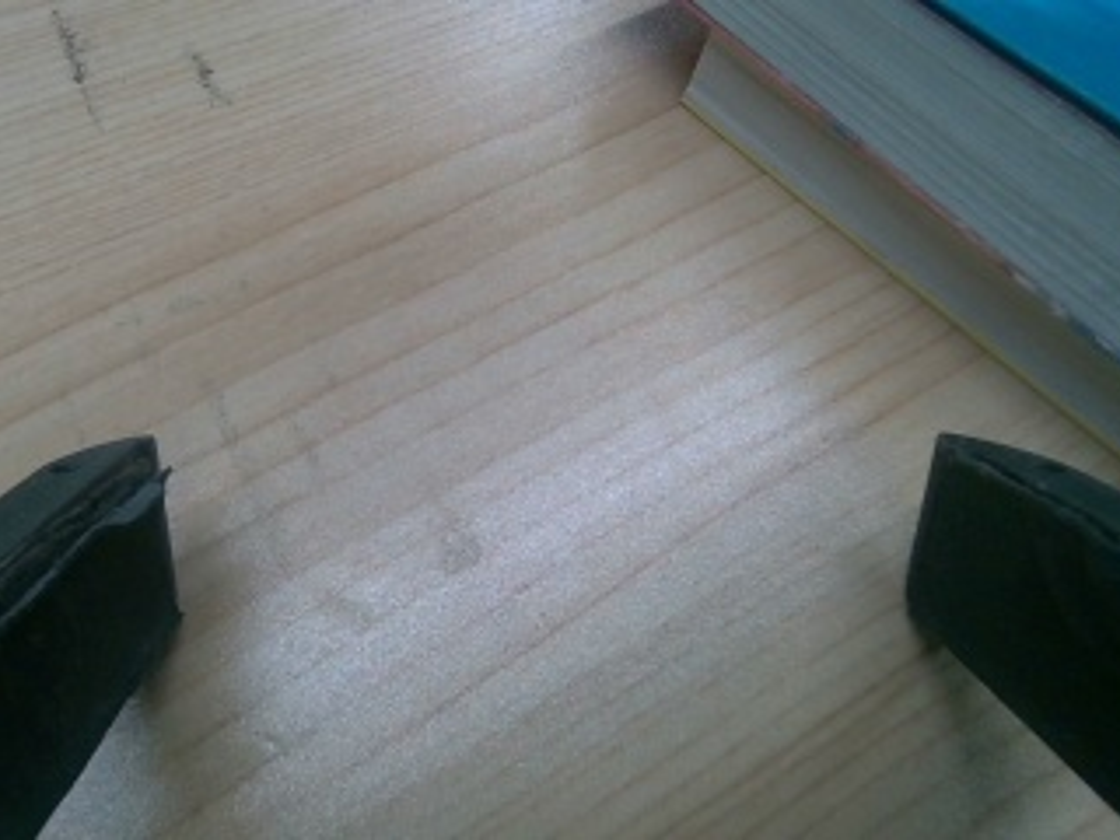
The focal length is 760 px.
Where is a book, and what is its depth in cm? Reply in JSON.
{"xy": [1002, 201], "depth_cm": 9.6}
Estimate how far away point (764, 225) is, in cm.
12.4
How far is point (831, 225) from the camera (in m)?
0.124
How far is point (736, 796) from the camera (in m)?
0.088
